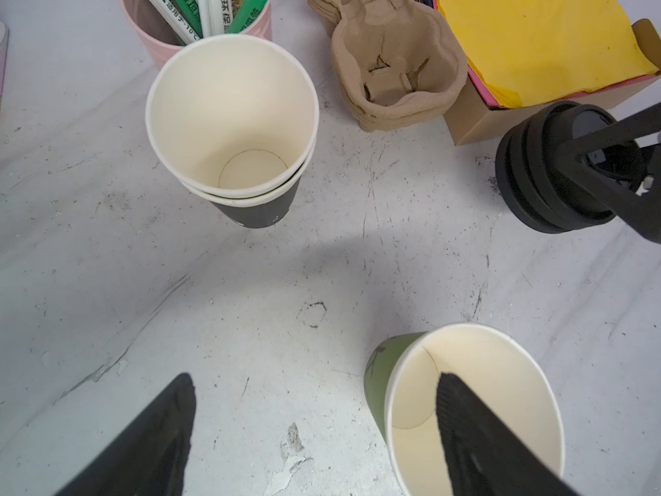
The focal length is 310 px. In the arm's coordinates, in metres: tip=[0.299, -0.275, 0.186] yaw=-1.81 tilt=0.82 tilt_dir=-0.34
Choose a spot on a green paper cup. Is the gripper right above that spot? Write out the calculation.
Green paper cup: at (511, 366)
Spot straight below the gripper: (300, 357)
Gap right in the picture: about 0.112 m
Gap up in the picture: about 0.000 m
Picture right, in the arm's axes = (cos(yaw), sin(yaw)) = (cos(-1.81), sin(-1.81)) = (-0.237, -0.972)
Picture up, in the arm's axes = (-sin(yaw), cos(yaw)) = (0.972, -0.237)
Move = gap right * picture right + gap up * picture up = 0.112 * (-0.237, -0.972) + 0.000 * (0.972, -0.237) = (-0.027, -0.109) m
Goal = tip + move = (0.299, -0.275) + (-0.027, -0.109) = (0.272, -0.384) m
Length of the move = sqrt((-0.027)^2 + (-0.109)^2) = 0.112 m
Lined up (within 0.02 m)? 0.112 >= 0.02, so no
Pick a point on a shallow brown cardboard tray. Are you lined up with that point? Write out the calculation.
Shallow brown cardboard tray: at (474, 121)
Spot straight below the gripper: (300, 357)
Gap right in the picture: about 0.152 m
Gap up in the picture: about 0.184 m
Picture right, in the arm's axes = (cos(yaw), sin(yaw)) = (cos(-1.81), sin(-1.81)) = (-0.237, -0.972)
Picture up, in the arm's axes = (-sin(yaw), cos(yaw)) = (0.972, -0.237)
Move = gap right * picture right + gap up * picture up = 0.152 * (-0.237, -0.972) + 0.184 * (0.972, -0.237) = (0.143, -0.191) m
Goal = tip + move = (0.299, -0.275) + (0.143, -0.191) = (0.442, -0.466) m
Length of the move = sqrt(0.143^2 + (-0.191)^2) = 0.239 m
Lined up (within 0.02 m)? 0.239 >= 0.02, so no
